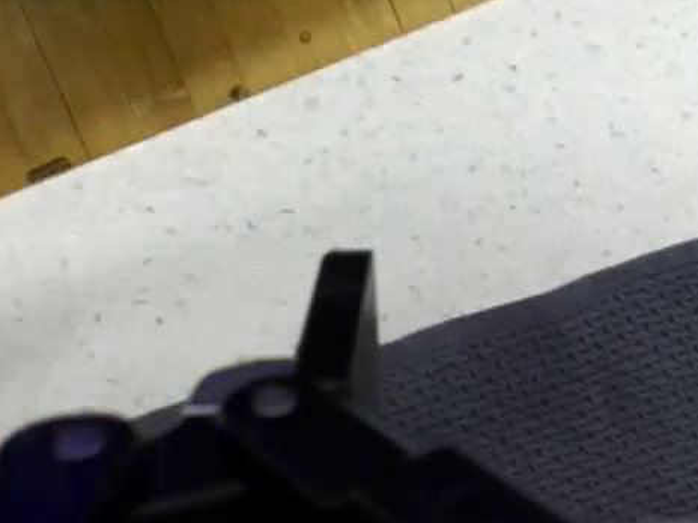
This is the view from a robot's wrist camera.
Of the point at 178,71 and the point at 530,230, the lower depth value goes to the point at 530,230.
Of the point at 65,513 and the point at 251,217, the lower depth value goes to the point at 65,513.
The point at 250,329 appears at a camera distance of 12.7 inches.
